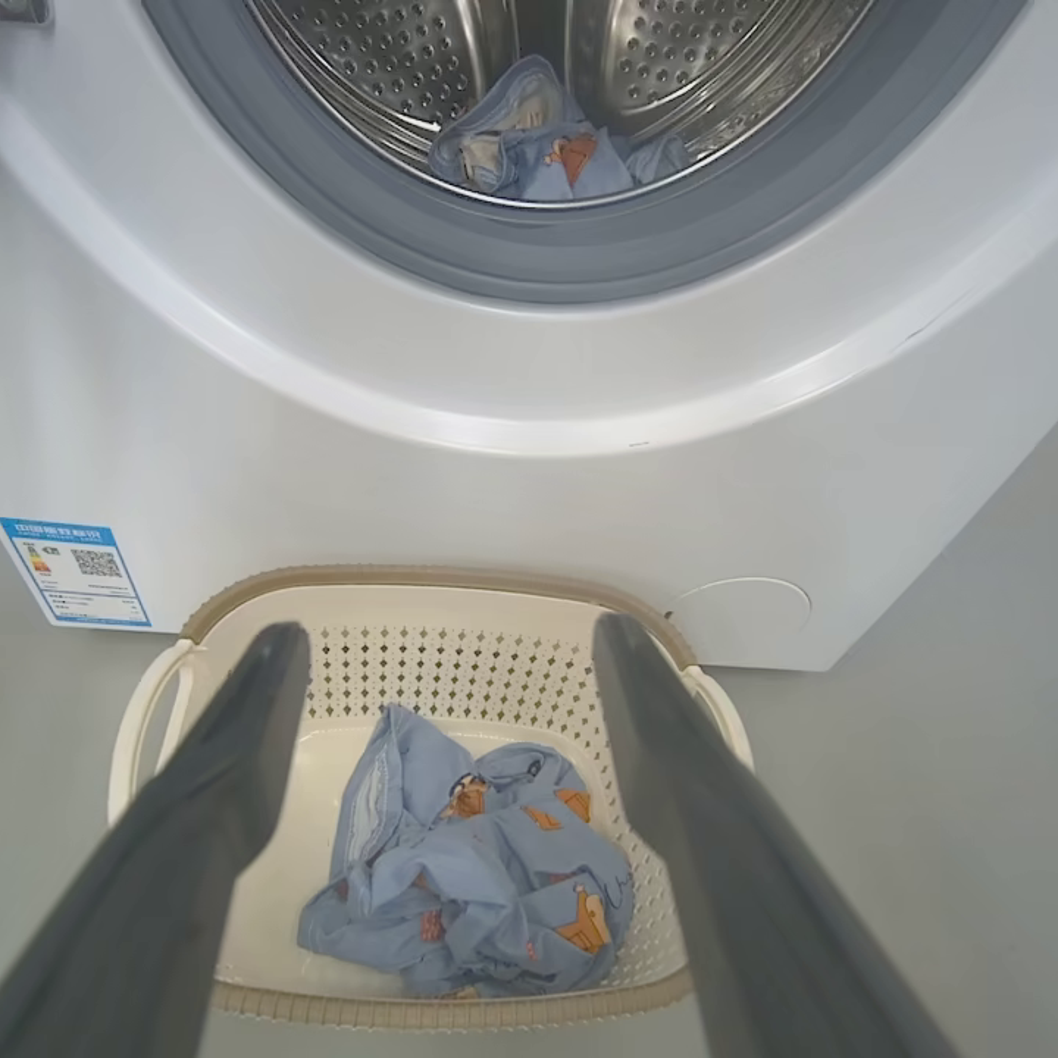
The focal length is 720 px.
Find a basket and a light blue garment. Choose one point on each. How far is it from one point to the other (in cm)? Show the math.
Basket: pixel (441, 641), depth ≈ 45.7 cm
Light blue garment: pixel (500, 916), depth ≈ 34.4 cm
Offset in the image plane ≈ 11.6 cm
Depth offset = 45.7 - 34.4 = 11.3 cm
Straight-line distance = sqrt(offset in the image plane^2 + depth offset^2) = sqrt(11.6^2 + 11.3^2) = 16.2 cm
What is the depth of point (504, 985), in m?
0.352
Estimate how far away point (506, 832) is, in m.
0.416
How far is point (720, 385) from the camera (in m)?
0.359
